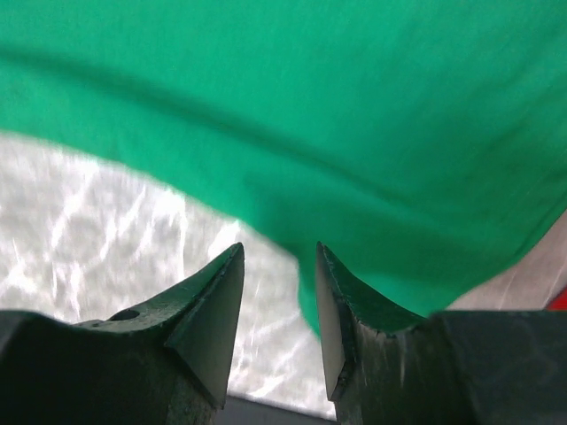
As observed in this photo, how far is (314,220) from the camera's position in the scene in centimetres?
18.0

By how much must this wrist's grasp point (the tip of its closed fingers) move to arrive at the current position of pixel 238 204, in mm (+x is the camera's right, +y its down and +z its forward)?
(-22, -22, 34)

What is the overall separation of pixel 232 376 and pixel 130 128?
0.17 m

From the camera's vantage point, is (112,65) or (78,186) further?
(78,186)

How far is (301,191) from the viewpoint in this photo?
0.17m

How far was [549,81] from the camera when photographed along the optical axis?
0.499ft

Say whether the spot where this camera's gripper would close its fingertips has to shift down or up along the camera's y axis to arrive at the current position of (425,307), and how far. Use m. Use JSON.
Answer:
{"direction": "down", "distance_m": 0.036}

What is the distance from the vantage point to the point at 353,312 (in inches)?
3.06

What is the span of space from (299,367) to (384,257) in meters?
0.10

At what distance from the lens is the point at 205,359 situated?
0.09 metres

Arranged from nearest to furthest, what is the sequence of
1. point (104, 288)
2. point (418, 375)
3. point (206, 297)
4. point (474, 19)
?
point (418, 375), point (206, 297), point (474, 19), point (104, 288)

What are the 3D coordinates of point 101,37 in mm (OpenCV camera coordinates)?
(-85, -78, 155)

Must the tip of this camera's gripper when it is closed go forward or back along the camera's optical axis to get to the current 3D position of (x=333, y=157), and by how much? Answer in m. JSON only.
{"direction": "forward", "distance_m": 0.019}

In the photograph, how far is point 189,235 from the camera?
19.7 cm

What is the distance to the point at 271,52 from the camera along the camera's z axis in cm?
15.2

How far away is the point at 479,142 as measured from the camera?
163mm

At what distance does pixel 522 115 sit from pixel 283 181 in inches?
4.51

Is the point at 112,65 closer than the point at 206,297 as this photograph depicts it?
No

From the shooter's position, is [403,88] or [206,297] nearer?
[206,297]

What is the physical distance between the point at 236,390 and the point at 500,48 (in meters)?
0.25

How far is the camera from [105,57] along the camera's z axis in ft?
0.52

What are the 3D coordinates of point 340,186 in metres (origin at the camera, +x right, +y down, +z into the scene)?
(0.025, -0.012, 0.172)

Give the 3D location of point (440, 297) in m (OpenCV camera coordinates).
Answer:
(0.084, 0.049, 0.194)

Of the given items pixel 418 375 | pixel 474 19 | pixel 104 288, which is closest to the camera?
pixel 418 375

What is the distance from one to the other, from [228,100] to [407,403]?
5.81 inches

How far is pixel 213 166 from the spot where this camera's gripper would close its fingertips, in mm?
58
